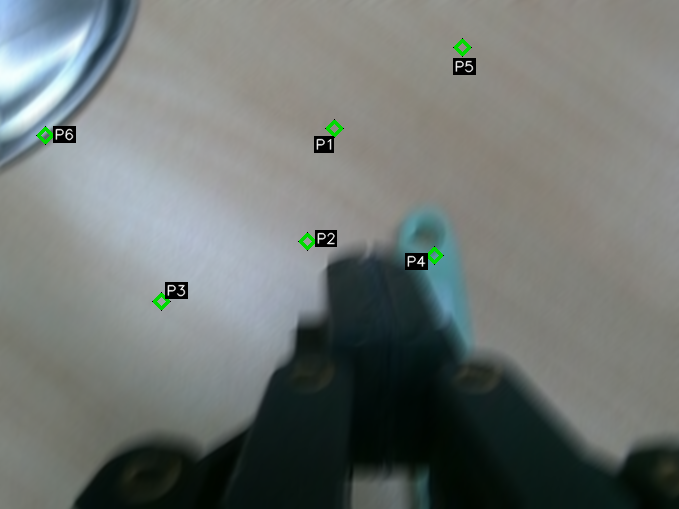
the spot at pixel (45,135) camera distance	13.6 cm
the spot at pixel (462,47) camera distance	16.3 cm
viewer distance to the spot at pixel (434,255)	13.4 cm
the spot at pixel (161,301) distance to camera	12.4 cm
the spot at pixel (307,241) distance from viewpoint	13.4 cm
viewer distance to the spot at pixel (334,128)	14.7 cm
